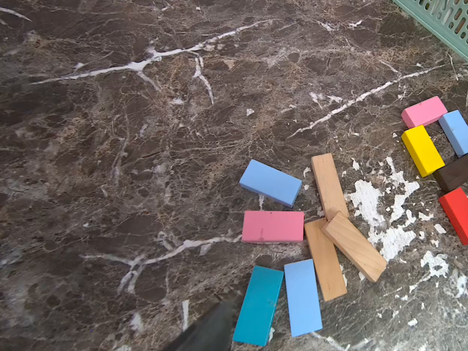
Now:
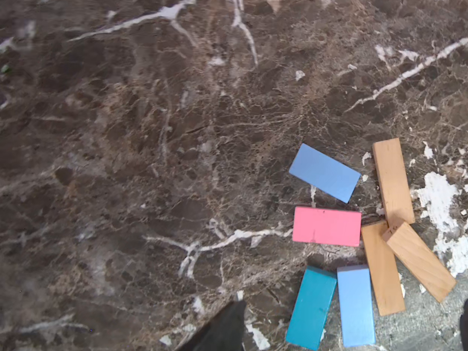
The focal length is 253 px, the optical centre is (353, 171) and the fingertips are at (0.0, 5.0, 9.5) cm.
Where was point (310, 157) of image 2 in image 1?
[258, 168]
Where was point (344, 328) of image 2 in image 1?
[292, 322]
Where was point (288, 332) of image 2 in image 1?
[235, 335]
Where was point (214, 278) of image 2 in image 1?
[158, 290]
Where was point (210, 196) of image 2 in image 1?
[161, 211]
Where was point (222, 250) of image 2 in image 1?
[169, 261]
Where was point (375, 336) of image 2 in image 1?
[321, 321]
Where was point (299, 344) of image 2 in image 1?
[248, 345]
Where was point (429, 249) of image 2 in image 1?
[363, 237]
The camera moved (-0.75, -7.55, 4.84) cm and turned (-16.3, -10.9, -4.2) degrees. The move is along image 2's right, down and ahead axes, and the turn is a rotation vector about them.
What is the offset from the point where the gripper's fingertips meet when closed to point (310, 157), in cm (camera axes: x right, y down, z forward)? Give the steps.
Match in image 1: (258, 168)
Lens distortion: small
Corrected for the turn = (258, 168) rotated by (16.3, 10.9, 4.2) degrees = (310, 90)
Shift in y = 90 − 157 = -67 px
Pixels from centre = 90 − 171 = -81 px
Depth = (focal length × move down − pixels from centre × move ahead) ÷ shift = (253 × (-7.55) − (-81) × 4.84) ÷ (-67) = (-1910.15 − (-392.04)) ÷ (-67) = -1518.11 ÷ (-67) = 22.7 cm
Right of the camera ≈ -3.9 cm
Down from the camera ≈ -1.1 cm
From the fingertips = (right, down, depth) − fingertips = (-3.9, -1.1, 22.7) − (0.0, 5.0, 9.5) = (-3.9, -6.1, 13.2) cm
Between the fingers? no
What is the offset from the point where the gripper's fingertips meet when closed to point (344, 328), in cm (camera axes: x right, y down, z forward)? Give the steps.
Match in image 1: (292, 322)
Lens distortion: small
Corrected for the turn = (292, 322) rotated by (16.3, 10.9, 4.2) degrees = (338, 231)
Shift in y = 231 − 328 = -97 px
Pixels from centre = 231 − 171 = 60 px
Depth = (focal length × move down − pixels from centre × move ahead) ÷ shift = (253 × (-7.55) − 60 × 4.84) ÷ (-97) = (-1910.15 − 290.4) ÷ (-97) = -2200.55 ÷ (-97) = 22.7 cm
Right of the camera ≈ -0.7 cm
Down from the camera ≈ 13.3 cm
From the fingertips = (right, down, depth) − fingertips = (-0.7, 13.3, 22.7) − (0.0, 5.0, 9.5) = (-0.7, 8.3, 13.2) cm
Between the fingers? no
